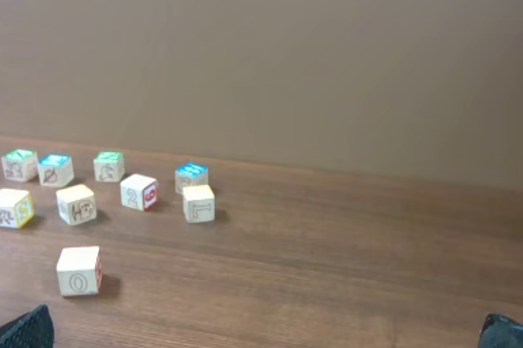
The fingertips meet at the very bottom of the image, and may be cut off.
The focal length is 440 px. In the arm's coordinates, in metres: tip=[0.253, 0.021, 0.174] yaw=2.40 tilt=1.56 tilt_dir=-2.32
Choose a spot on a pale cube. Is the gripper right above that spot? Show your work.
Pale cube: pixel (78, 267)
Going straight down, the gripper lands: below the picture
Gap right in the picture ~ -0.143 m
Gap up in the picture ~ 0.221 m
Picture right, in the arm's axes = (cos(yaw), sin(yaw)) = (cos(2.40), sin(2.40)) = (-0.737, 0.675)
Picture up, in the arm's axes = (-sin(yaw), cos(yaw)) = (-0.675, -0.737)
Move = gap right * picture right + gap up * picture up = -0.143 * (-0.737, 0.675) + 0.221 * (-0.675, -0.737) = (-0.044, -0.259) m
Goal = tip + move = (0.253, 0.021) + (-0.044, -0.259) = (0.209, -0.238) m
Distance to move = sqrt((-0.044)**2 + (-0.259)**2) = 0.263 m
Lined up (within 0.02 m)? 0.263 >= 0.02, so no
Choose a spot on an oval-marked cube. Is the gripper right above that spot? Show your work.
Oval-marked cube: pixel (8, 207)
Going straight down, the gripper lands: below the picture
Gap right in the picture ~ -0.252 m
Gap up in the picture ~ 0.317 m
Picture right, in the arm's axes = (cos(yaw), sin(yaw)) = (cos(2.40), sin(2.40)) = (-0.737, 0.675)
Picture up, in the arm's axes = (-sin(yaw), cos(yaw)) = (-0.675, -0.737)
Move = gap right * picture right + gap up * picture up = -0.252 * (-0.737, 0.675) + 0.317 * (-0.675, -0.737) = (-0.028, -0.404) m
Goal = tip + move = (0.253, 0.021) + (-0.028, -0.404) = (0.225, -0.383) m
Distance to move = sqrt((-0.028)**2 + (-0.404)**2) = 0.405 m
Lined up (within 0.02 m)? 0.405 >= 0.02, so no
